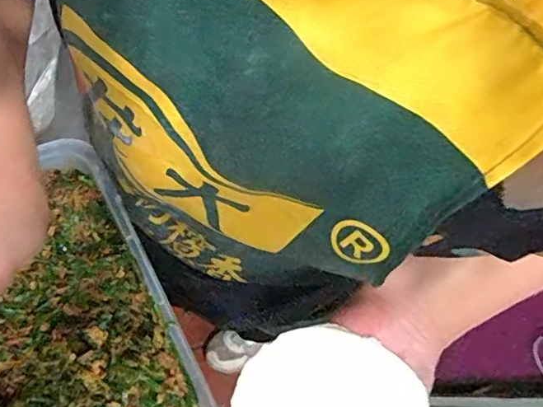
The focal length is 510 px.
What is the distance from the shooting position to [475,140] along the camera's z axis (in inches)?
7.41

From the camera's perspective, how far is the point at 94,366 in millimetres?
408

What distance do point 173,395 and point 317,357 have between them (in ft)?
0.505

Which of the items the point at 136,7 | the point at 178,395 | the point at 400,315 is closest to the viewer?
the point at 136,7

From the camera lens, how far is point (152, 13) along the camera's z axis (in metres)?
0.218

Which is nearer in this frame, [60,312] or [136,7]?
[136,7]

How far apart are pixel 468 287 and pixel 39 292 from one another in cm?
34.5

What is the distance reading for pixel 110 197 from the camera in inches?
16.97

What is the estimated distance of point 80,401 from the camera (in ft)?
1.386

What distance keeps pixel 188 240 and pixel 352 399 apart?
0.157 meters

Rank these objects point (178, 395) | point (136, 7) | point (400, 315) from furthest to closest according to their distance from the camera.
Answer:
point (178, 395), point (400, 315), point (136, 7)

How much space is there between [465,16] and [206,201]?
6.12 inches

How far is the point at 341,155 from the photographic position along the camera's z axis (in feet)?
0.725

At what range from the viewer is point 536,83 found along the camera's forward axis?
0.553 feet

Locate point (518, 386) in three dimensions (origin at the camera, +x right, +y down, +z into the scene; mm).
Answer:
(301, 230, 724)

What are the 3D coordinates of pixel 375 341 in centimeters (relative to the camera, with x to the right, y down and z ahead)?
(5.9, 8.4, 33.0)

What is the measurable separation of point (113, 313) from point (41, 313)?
0.067 meters

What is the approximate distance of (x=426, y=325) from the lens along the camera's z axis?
33.2 centimetres

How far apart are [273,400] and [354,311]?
3.11 inches

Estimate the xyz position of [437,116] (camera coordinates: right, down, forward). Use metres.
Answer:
(0.055, -0.031, 0.190)

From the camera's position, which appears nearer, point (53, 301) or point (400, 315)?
point (400, 315)

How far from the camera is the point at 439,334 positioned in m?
0.337
